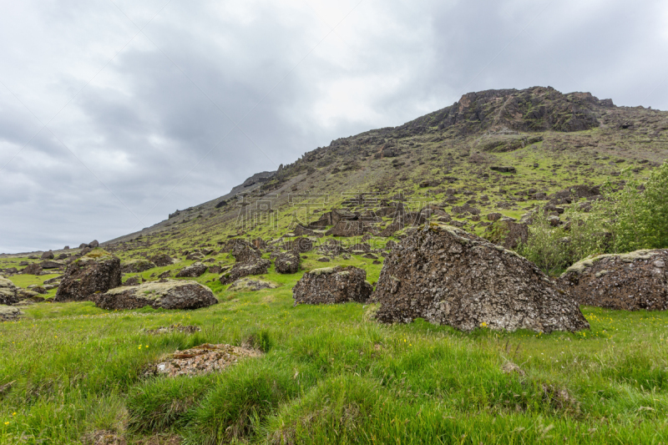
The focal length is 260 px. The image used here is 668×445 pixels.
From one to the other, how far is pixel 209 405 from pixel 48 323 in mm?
18836

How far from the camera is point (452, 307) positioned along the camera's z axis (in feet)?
40.1

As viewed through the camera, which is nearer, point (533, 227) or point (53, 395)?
point (53, 395)

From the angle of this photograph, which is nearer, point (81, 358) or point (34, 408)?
point (34, 408)

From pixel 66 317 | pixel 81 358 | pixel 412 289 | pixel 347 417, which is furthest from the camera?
pixel 66 317

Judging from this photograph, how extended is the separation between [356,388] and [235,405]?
1.77 meters

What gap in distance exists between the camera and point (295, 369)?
4715 mm

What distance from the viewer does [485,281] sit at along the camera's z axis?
39.5 ft

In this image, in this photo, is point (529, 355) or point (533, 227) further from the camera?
point (533, 227)

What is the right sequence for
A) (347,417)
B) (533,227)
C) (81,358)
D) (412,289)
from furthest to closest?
(533,227), (412,289), (81,358), (347,417)

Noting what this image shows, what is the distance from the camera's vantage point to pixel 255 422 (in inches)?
139

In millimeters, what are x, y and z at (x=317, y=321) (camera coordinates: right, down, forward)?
(-943, 5705, 15023)

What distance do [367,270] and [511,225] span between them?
1150 inches

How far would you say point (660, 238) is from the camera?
2431 cm

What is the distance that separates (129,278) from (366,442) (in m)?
53.7

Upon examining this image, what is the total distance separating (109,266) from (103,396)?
36.5 metres

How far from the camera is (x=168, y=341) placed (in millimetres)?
6398

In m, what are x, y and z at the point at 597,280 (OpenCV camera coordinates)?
(17.64, 3.86, 17.38)

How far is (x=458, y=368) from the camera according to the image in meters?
4.52

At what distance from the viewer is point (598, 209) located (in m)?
33.6

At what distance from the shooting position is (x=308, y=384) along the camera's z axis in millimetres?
4398

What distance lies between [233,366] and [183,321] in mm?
11993

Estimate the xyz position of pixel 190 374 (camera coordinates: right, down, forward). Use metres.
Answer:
(-2.55, 2.71, 4.63)
